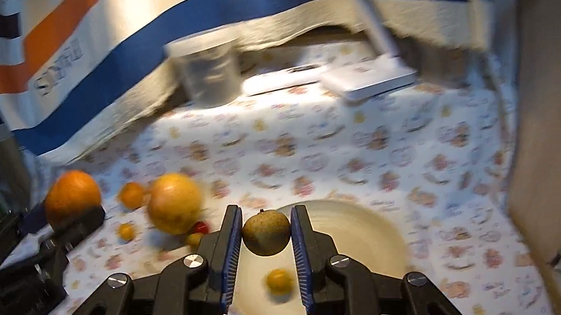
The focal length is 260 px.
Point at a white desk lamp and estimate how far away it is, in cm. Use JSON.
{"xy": [370, 78], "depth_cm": 30.3}
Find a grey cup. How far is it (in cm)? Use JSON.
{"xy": [209, 70], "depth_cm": 33.6}
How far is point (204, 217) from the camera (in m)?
0.375
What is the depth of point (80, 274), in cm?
28.3
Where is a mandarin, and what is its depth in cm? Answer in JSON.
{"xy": [131, 194], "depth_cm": 40.1}
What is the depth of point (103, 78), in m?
0.313
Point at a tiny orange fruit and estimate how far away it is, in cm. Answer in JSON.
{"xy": [126, 231], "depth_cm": 33.7}
